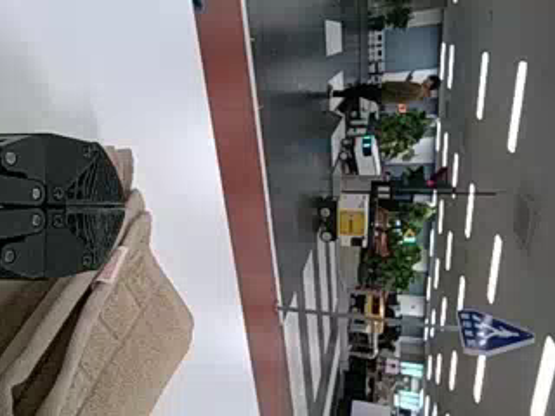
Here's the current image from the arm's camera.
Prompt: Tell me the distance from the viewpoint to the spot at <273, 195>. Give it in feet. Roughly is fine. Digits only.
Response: 12

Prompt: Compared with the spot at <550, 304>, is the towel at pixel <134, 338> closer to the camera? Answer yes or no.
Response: yes

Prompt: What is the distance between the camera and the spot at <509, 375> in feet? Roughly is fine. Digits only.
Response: 17

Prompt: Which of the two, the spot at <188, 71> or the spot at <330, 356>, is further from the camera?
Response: spot at <330, 356>

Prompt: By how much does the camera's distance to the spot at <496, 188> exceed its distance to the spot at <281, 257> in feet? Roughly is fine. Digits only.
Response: 9

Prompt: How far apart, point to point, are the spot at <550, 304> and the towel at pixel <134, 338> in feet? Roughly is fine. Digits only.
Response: 17

